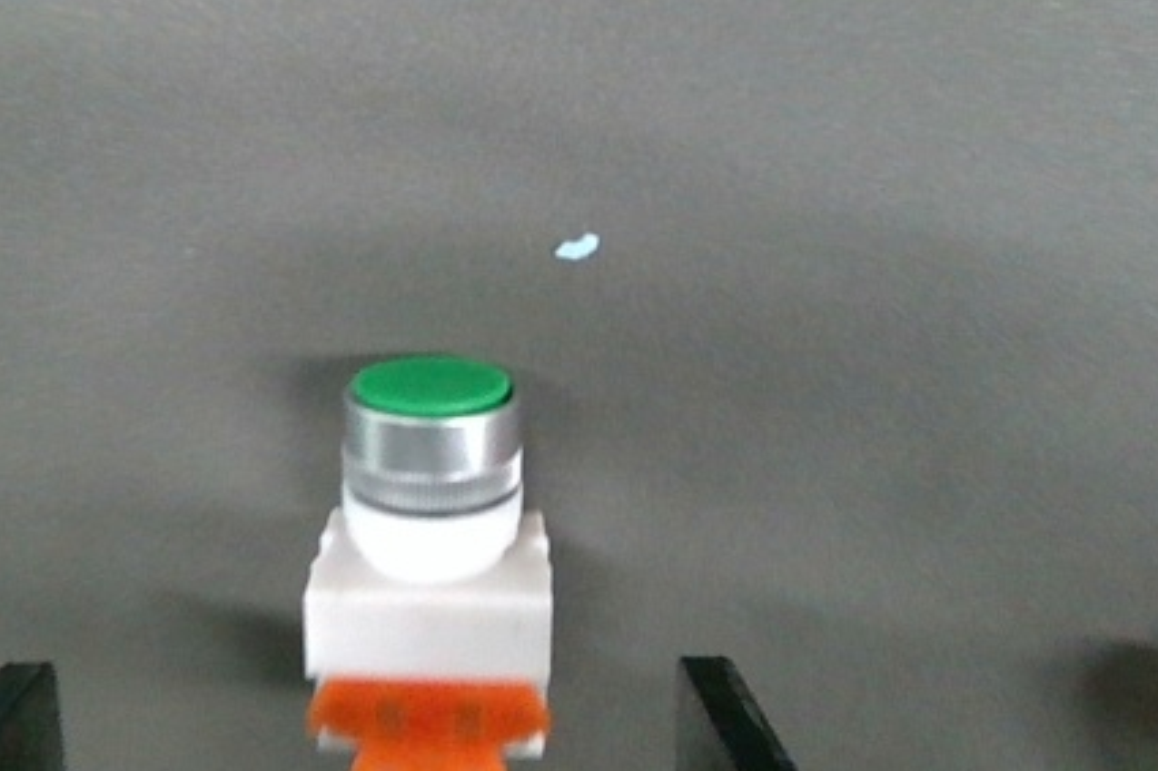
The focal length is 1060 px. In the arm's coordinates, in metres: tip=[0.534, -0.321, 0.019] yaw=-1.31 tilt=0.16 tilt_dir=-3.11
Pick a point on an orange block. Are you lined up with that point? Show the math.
Orange block: pixel (434, 739)
Where the gripper would land: (372, 729)
Gap right in the picture ≈ 0.010 m
Gap up in the picture ≈ 0.000 m
Picture right, in the arm's axes = (cos(yaw), sin(yaw)) = (cos(-1.31), sin(-1.31)) = (0.258, -0.966)
Picture up, in the arm's axes = (-sin(yaw), cos(yaw)) = (0.966, 0.258)
Move = gap right · picture right + gap up · picture up = 0.010 · (0.258, -0.966) + 0.000 · (0.966, 0.258) = (0.003, -0.010) m
Target = tip + move = (0.534, -0.321) + (0.003, -0.010) = (0.537, -0.331) m
Length of the move = √(0.003² + (-0.010)²) = 0.010 m
Lined up (within 0.02 m)? 0.010 < 0.02, so yes
